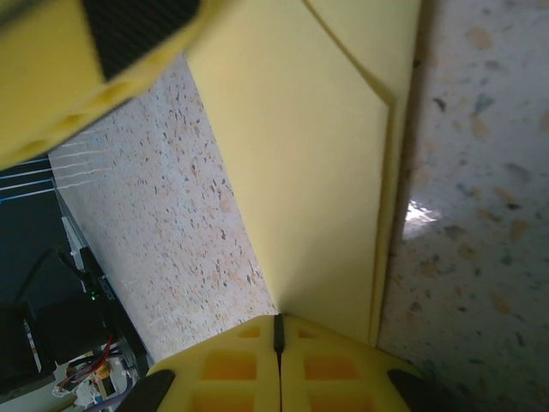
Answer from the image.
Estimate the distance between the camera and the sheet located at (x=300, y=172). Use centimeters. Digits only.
7.1
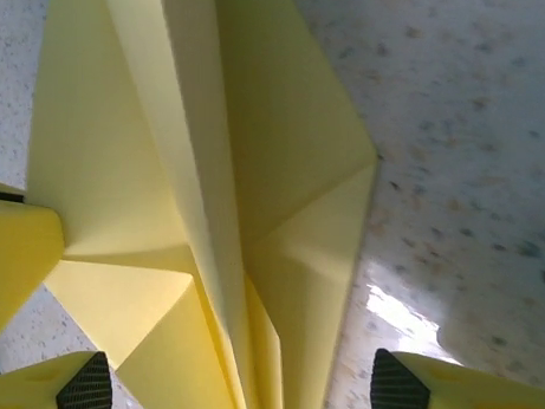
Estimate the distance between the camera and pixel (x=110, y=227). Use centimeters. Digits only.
12.5
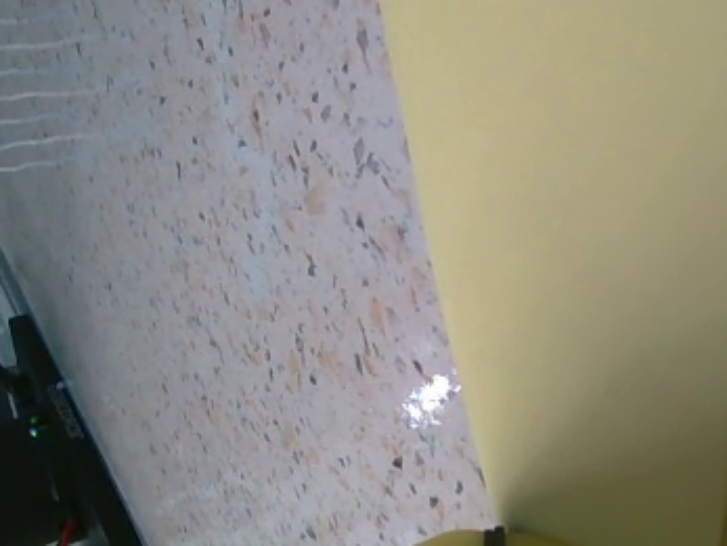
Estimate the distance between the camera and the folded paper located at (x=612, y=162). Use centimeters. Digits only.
6.4
